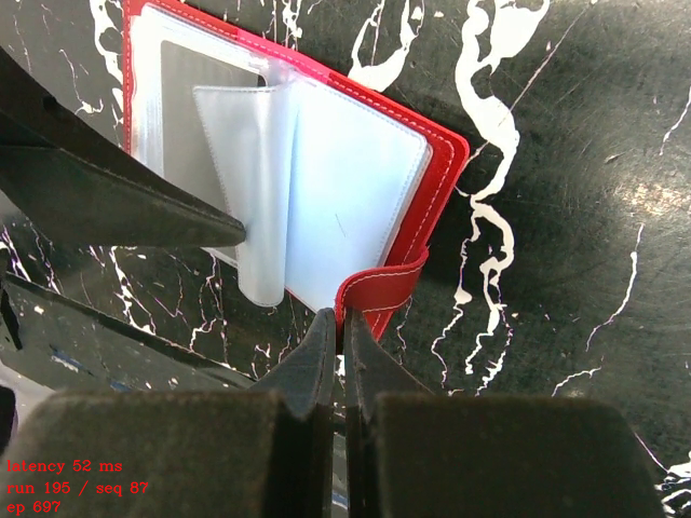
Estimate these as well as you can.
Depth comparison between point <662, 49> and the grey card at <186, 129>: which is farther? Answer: grey card at <186, 129>
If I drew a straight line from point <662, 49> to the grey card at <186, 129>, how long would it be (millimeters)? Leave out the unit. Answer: 178
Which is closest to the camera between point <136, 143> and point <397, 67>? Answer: point <397, 67>
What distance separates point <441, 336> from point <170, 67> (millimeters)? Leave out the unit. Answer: 168
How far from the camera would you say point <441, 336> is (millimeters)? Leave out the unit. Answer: 191
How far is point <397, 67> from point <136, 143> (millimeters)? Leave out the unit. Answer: 139
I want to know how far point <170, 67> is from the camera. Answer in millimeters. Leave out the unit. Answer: 183
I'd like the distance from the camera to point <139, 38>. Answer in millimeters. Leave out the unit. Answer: 183
